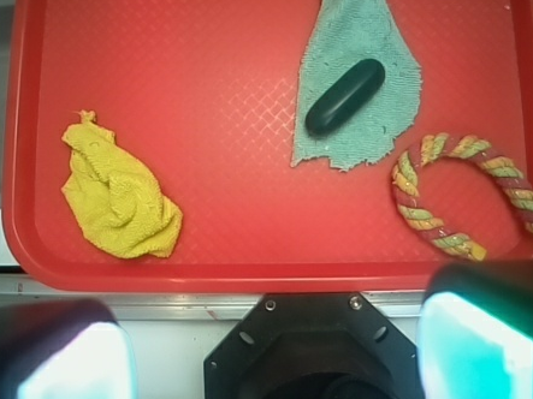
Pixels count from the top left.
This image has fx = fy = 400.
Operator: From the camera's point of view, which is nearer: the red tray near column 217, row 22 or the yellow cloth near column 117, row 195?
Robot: The yellow cloth, by the look of it.
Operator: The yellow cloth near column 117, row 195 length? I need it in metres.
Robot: Estimated 0.102 metres.
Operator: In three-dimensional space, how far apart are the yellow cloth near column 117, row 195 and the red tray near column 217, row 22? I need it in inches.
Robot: ~6.0 inches
